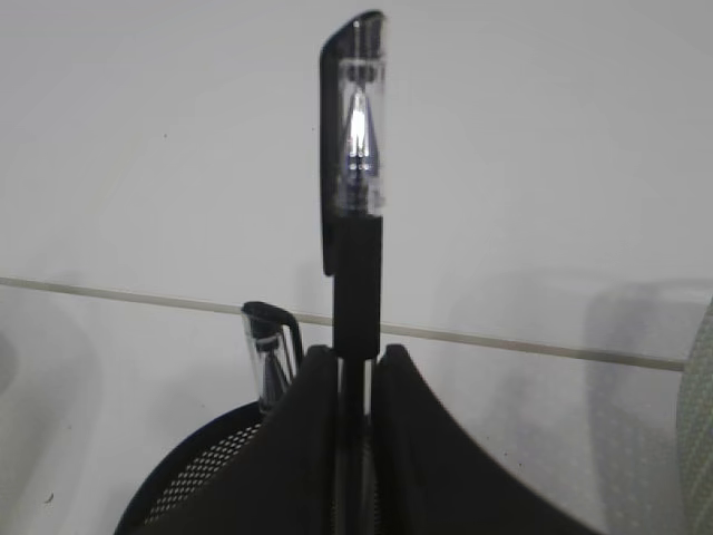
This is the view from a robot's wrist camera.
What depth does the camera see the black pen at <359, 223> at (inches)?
Close to 4.2 in.

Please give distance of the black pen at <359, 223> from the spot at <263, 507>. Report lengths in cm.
Best guess: 5.6 cm.

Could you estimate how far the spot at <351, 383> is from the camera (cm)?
I'd estimate 11.1 cm.

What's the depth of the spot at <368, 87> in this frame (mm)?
The depth is 103 mm.

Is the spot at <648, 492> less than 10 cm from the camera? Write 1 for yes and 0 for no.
0

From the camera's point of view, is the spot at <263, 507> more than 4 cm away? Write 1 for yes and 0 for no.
1

